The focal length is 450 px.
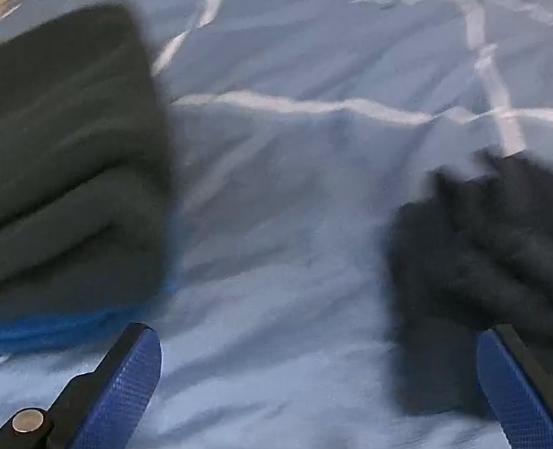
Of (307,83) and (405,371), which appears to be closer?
(405,371)

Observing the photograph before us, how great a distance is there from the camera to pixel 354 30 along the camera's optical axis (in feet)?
1.460

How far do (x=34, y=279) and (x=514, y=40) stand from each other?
1.671 ft

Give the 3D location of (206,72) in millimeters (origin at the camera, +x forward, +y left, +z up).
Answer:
(399, 66, 139)

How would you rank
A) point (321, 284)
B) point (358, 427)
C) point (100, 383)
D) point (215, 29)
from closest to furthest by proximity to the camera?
point (100, 383)
point (358, 427)
point (321, 284)
point (215, 29)

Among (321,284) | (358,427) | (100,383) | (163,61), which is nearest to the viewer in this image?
(100,383)

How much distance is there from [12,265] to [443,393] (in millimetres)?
194

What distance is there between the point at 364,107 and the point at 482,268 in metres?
0.193

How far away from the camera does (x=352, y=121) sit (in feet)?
1.143

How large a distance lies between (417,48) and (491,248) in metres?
0.279

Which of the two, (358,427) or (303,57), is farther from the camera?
(303,57)

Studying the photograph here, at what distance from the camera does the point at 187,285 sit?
0.255 metres

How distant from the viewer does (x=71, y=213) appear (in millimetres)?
158

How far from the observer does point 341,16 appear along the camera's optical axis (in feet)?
1.556

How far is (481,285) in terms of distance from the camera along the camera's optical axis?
20.1cm

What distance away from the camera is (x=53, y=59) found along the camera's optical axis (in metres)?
0.216

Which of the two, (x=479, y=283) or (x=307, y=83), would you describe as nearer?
(x=479, y=283)

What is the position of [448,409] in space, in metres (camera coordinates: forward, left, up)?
(0.183, -0.076, -0.085)

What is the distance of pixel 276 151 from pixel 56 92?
0.173 meters

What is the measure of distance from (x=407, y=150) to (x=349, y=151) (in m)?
0.044

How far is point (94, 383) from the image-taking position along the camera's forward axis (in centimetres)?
8.7

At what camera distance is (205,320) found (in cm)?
23.6

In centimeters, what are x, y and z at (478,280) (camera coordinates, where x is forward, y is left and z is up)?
(20.3, -9.7, -2.8)
